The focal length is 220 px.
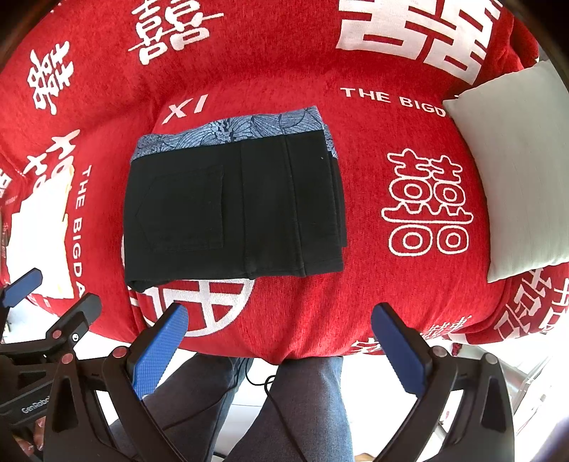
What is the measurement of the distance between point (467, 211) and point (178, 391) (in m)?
0.552

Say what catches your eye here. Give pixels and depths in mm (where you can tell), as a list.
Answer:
- pale grey cushion [516, 178]
- black folded pants [231, 210]: 215 mm

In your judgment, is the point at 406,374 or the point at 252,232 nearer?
the point at 406,374

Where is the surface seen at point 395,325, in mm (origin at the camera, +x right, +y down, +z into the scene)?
(50, 36, 81)

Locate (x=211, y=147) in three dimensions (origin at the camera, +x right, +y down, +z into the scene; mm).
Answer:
(-77, -105, 221)

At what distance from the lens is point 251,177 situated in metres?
0.214

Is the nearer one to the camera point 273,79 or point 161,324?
point 161,324

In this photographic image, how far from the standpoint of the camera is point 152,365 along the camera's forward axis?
0.067 m

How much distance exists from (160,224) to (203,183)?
66mm

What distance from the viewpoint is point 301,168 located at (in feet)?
0.679

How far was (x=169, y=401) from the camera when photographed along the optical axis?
0.238 meters

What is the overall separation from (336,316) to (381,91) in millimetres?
369

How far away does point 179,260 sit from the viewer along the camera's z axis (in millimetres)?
214

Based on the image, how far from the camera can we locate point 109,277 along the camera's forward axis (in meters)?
0.298

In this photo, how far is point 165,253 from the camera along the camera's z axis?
0.215 metres

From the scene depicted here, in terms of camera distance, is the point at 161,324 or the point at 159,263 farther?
the point at 159,263

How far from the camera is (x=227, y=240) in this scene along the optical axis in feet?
0.698

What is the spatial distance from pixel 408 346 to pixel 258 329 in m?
0.231
